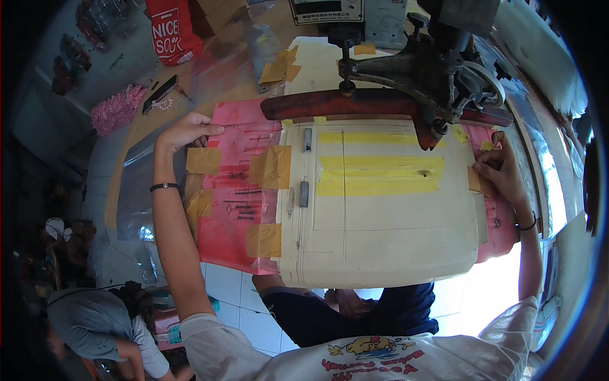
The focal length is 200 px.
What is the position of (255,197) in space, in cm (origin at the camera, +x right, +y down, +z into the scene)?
(-6.8, 1.5, 28.7)

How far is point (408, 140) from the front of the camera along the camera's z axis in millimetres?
275

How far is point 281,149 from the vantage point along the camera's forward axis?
30.4 centimetres

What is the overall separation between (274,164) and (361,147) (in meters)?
0.136

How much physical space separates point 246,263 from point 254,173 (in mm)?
137

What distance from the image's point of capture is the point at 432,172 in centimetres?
25.1

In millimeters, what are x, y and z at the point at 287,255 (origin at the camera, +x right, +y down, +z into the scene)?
(-18, 93, 255)

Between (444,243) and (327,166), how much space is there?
0.688 ft

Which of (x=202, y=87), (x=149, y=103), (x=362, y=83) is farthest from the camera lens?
(x=149, y=103)

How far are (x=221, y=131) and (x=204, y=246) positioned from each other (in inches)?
8.16

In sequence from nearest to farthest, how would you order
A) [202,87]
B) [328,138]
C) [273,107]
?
[273,107]
[328,138]
[202,87]

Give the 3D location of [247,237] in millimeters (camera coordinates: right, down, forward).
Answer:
(-77, 72, 267)

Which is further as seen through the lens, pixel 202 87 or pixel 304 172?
pixel 202 87

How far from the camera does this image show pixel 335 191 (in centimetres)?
27.1

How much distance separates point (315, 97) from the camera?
0.836 ft

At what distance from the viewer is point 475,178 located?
0.745 feet

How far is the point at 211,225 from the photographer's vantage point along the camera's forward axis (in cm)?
29.0

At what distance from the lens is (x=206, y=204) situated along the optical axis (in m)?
0.303

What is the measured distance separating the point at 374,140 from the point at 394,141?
3.2 cm

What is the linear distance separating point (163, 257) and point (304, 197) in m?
0.244

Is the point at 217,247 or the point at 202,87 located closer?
the point at 217,247

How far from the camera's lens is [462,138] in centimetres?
25.1

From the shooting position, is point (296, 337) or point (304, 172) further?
point (296, 337)
